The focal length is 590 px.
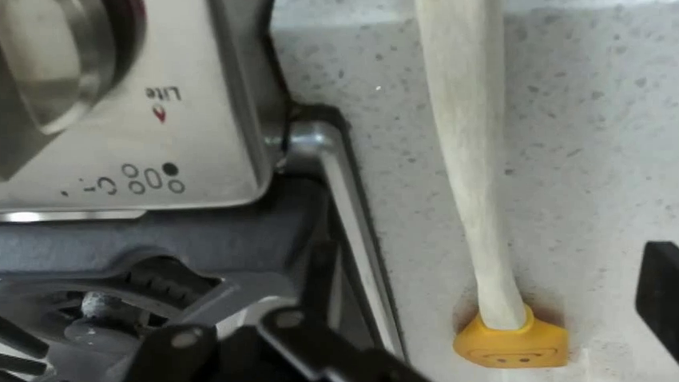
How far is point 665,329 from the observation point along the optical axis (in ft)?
0.45

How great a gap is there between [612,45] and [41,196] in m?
0.16

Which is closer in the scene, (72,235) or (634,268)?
(72,235)

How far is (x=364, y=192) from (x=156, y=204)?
0.08 metres

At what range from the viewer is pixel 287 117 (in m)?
0.18

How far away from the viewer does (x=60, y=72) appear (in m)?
0.13

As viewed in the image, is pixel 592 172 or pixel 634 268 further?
pixel 634 268

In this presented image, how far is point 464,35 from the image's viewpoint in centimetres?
13.7

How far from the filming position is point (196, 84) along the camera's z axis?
0.14 meters

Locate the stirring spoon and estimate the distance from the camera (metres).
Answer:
[472,148], 0.163 metres

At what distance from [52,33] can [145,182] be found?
4.8 centimetres

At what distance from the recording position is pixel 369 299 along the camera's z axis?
0.810 ft

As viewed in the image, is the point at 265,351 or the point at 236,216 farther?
the point at 236,216

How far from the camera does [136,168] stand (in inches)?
6.32

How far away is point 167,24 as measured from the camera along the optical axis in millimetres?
137

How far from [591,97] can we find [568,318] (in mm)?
164

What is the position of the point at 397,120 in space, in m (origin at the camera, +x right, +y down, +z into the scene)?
(0.018, -0.022, 0.180)

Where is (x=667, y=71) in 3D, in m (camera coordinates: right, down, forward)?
(0.089, -0.032, 0.154)
